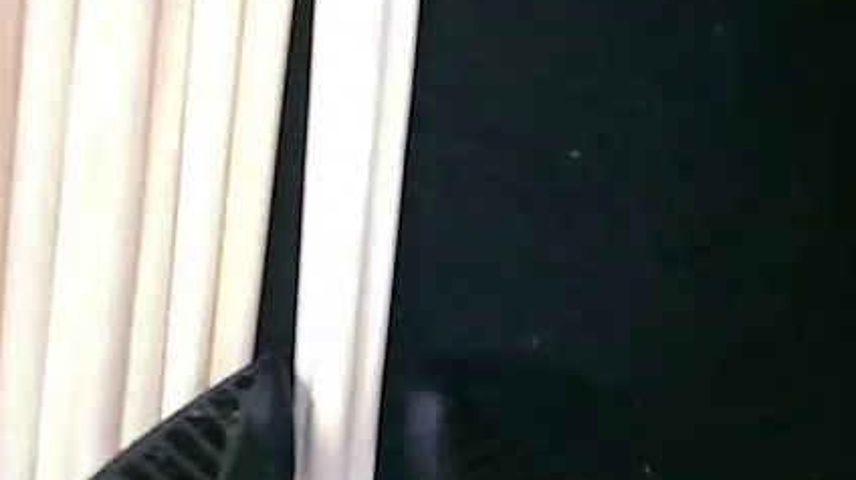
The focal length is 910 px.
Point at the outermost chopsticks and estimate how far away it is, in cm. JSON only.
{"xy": [366, 99], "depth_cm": 10.9}
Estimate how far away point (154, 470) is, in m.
0.105
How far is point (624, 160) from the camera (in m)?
0.116
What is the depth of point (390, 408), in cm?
12.3
